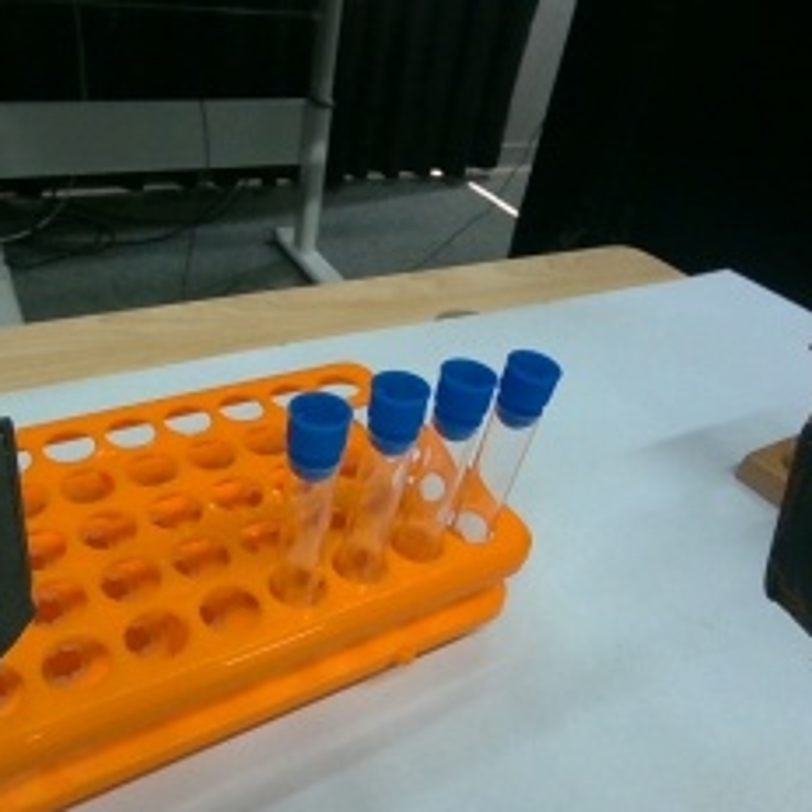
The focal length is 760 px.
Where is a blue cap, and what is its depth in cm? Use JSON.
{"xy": [316, 411], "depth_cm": 19.4}
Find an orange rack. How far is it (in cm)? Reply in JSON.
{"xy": [162, 656], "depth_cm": 21.3}
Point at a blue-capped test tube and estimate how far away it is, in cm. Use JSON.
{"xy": [400, 390], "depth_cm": 20.3}
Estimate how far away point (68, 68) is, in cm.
177.4
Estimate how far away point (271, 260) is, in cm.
196.1
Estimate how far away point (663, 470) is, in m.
0.38
